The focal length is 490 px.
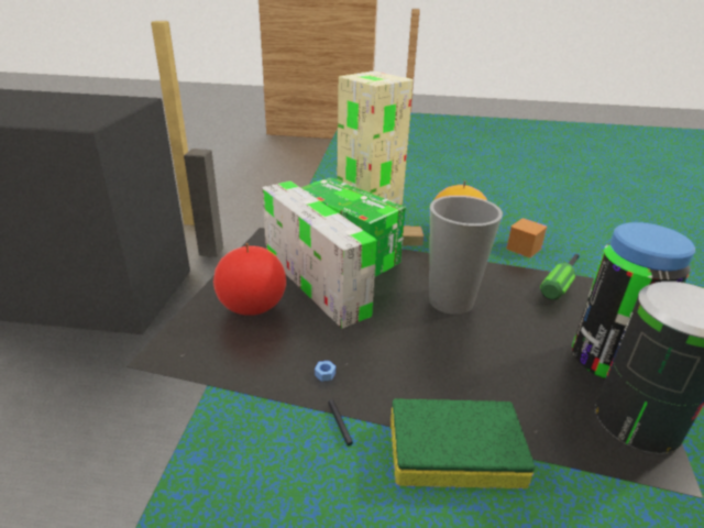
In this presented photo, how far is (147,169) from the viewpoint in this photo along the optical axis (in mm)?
1515

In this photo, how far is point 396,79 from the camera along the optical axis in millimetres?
635

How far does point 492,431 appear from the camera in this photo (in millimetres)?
369

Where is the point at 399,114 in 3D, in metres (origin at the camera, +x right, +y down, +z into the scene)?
(0.063, -0.196, 0.649)

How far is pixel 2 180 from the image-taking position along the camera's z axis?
52.62 inches

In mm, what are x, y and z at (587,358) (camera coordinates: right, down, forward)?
(217, 87, 454)

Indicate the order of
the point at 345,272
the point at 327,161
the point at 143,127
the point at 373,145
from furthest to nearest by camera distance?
1. the point at 143,127
2. the point at 327,161
3. the point at 373,145
4. the point at 345,272

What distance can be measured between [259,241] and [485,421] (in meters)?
0.395

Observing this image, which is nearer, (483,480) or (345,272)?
(483,480)

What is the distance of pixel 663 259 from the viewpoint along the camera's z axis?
0.383m

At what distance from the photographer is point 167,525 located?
1.070 feet

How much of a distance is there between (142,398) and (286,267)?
974 mm

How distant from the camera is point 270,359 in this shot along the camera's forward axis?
1.527 ft

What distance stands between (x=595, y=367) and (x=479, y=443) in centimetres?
16.3

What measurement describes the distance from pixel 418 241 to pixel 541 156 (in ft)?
1.611

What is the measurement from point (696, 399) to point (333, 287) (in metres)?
0.310

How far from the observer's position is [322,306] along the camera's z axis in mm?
531

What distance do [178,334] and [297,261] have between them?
14.8cm

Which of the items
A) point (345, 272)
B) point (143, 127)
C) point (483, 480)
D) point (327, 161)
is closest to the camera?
point (483, 480)

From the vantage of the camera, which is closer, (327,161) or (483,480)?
(483,480)

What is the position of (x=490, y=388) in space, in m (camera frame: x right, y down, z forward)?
(0.123, 0.112, 0.440)

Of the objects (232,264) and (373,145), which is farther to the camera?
(373,145)

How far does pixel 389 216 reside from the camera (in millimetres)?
567
